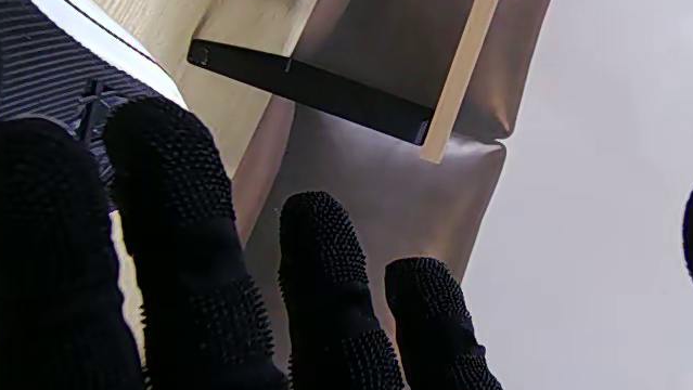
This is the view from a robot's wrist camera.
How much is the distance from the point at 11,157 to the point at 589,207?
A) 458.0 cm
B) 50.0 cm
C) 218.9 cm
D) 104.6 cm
B)

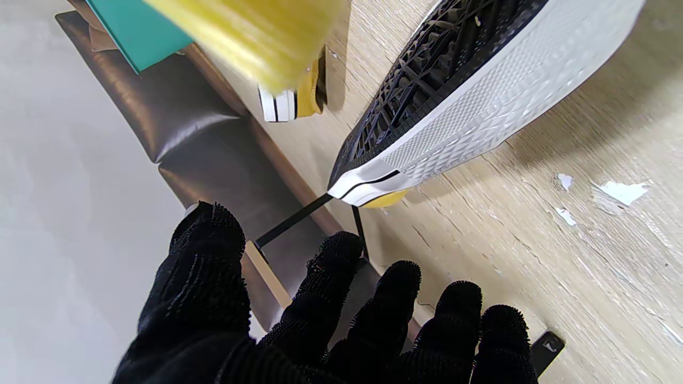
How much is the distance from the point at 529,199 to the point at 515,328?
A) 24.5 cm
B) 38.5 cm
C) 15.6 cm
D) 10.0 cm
D)

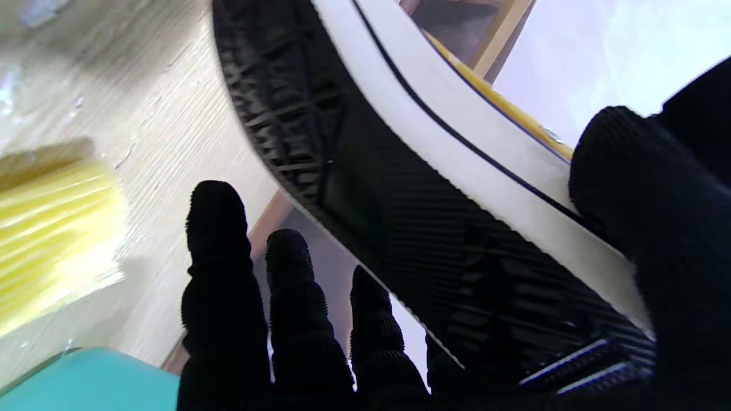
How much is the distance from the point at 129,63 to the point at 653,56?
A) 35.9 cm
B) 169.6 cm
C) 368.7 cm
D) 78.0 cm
D)

